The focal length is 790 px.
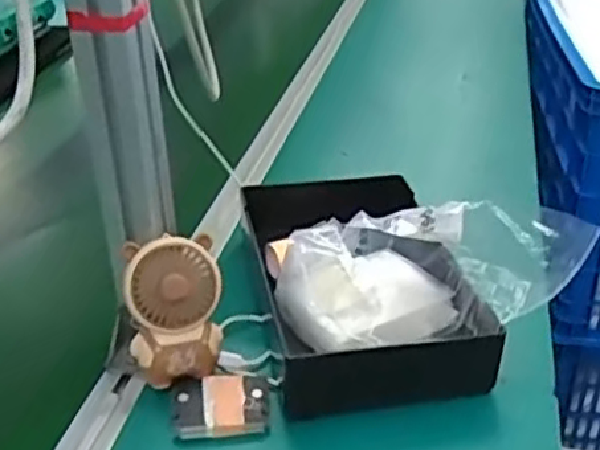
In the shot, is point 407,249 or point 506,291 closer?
point 506,291

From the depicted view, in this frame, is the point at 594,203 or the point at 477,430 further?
the point at 594,203

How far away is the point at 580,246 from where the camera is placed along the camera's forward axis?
0.590 m

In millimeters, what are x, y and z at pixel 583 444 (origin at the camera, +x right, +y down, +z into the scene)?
(452, 349, 1241)

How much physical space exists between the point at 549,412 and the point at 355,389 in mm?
155

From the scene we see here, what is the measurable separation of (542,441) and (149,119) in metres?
0.364

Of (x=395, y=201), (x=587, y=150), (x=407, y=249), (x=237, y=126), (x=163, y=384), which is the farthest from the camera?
(x=237, y=126)

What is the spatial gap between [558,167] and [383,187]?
1.495 feet

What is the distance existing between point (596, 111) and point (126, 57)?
64.9 cm

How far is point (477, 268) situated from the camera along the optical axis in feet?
2.018

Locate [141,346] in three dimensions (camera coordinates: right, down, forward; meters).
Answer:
(-0.113, 0.086, 0.562)

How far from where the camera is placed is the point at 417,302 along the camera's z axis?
1.991ft

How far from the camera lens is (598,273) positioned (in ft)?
3.544

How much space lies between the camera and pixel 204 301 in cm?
57.3

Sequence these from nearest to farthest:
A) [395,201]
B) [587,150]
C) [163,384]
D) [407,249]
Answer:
[163,384]
[407,249]
[395,201]
[587,150]

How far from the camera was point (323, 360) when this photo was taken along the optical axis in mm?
528

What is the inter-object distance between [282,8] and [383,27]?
26.3 centimetres

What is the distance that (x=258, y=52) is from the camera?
6.721 ft

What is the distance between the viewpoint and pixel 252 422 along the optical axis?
546 millimetres

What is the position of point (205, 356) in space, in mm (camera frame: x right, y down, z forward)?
(-67, 94, 563)

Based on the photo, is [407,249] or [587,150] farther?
[587,150]

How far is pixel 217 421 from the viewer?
1.776 feet

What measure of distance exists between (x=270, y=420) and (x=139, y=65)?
0.261m
